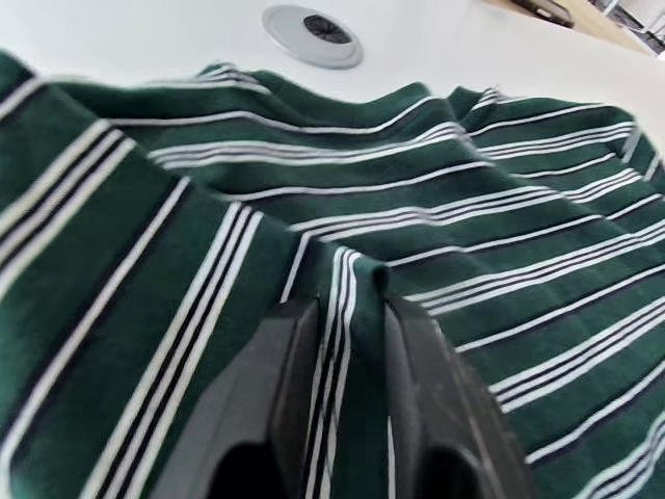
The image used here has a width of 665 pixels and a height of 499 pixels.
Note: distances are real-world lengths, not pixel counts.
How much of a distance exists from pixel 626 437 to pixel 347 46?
9.88 inches

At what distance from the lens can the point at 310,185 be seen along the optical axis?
0.115m

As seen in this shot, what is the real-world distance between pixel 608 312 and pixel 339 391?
118mm

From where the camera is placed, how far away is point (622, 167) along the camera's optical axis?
0.228m

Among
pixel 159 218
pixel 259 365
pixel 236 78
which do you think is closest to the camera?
pixel 259 365

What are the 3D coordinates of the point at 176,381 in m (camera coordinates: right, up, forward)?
(-0.038, -0.025, 0.073)

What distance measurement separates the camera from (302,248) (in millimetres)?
98

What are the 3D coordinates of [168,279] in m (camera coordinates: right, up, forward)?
(-0.044, -0.002, 0.080)

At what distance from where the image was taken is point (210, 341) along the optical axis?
0.079 m

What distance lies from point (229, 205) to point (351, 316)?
0.050 meters

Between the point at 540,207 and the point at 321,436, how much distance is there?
0.460ft

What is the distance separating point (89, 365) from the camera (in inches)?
2.67

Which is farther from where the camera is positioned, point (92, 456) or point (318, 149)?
point (318, 149)

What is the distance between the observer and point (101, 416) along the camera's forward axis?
64 mm

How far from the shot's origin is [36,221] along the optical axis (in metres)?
0.071

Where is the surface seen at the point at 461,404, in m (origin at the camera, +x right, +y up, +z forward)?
(0.022, -0.024, 0.056)

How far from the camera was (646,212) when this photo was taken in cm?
19.2

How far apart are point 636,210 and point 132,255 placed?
24.9 cm

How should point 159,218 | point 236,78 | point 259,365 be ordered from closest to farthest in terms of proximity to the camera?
point 259,365 < point 159,218 < point 236,78

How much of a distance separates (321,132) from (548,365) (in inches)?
4.75

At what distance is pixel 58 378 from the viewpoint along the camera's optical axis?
0.063m

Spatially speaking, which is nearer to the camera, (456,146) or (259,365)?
(259,365)

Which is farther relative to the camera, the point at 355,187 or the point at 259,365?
the point at 355,187
